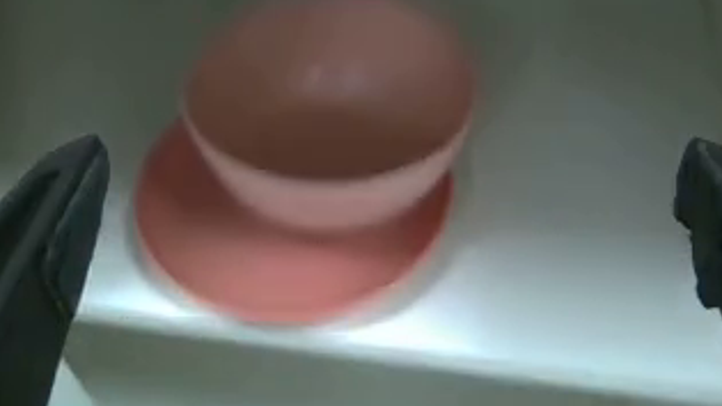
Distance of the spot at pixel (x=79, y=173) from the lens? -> 11.4 centimeters
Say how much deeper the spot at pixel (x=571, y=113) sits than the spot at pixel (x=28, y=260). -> 33.8 centimeters
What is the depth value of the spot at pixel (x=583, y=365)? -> 35.1 centimeters
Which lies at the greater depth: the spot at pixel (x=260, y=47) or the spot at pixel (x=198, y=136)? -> the spot at pixel (x=260, y=47)
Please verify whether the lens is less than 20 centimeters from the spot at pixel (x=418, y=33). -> no
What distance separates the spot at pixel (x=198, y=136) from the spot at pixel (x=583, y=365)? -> 20.8 centimeters
